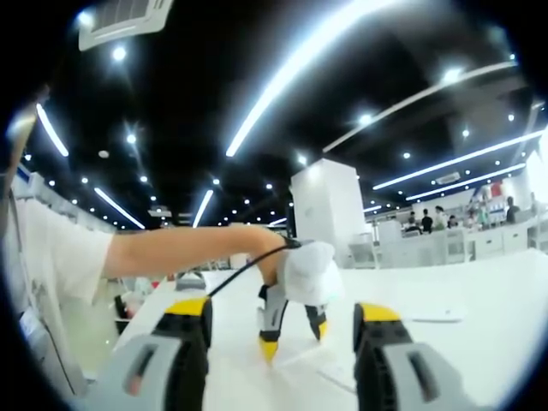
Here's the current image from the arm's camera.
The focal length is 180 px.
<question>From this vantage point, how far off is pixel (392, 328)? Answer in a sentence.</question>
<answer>Pixel (392, 328) has a depth from the camera of 66 mm.</answer>
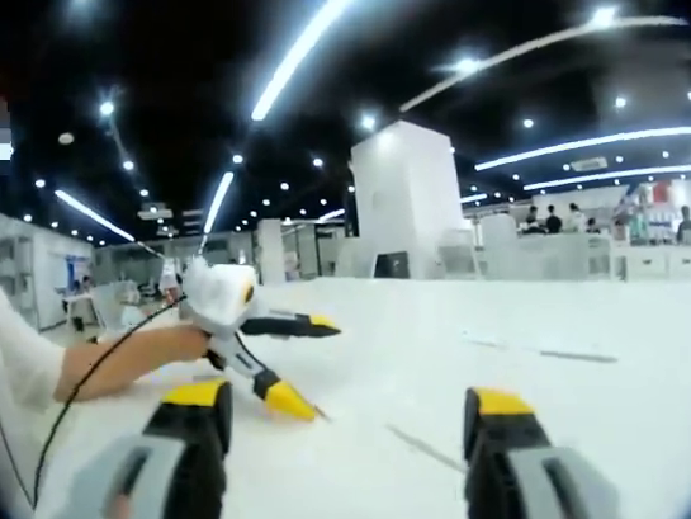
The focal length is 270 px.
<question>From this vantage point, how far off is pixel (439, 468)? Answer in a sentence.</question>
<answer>Pixel (439, 468) has a depth from the camera of 136 mm.</answer>
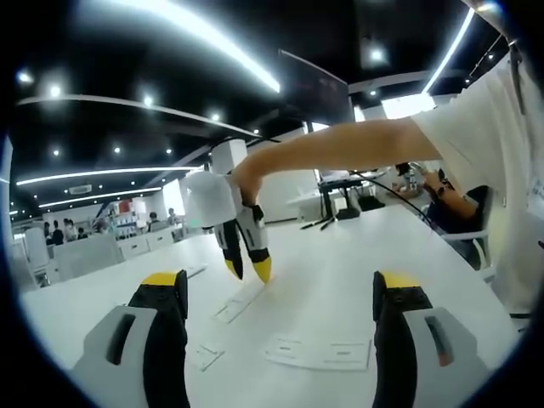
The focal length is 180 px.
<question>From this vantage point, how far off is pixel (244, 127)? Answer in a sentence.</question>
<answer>Pixel (244, 127) has a depth from the camera of 4234 mm.</answer>
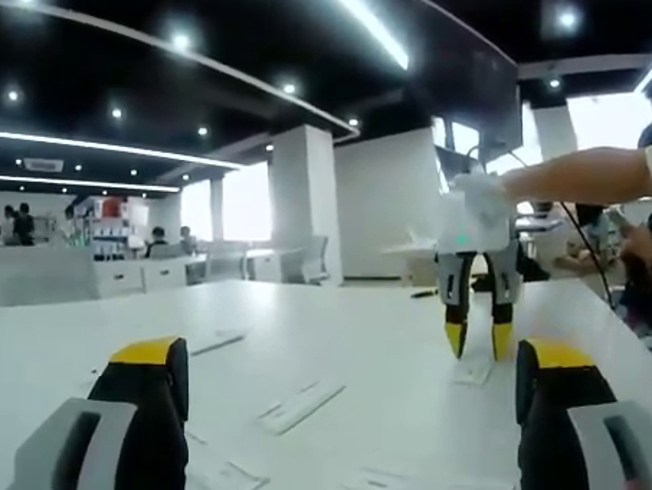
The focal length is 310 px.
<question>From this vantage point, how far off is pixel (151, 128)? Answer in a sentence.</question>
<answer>Pixel (151, 128) has a depth from the camera of 3897 mm.</answer>
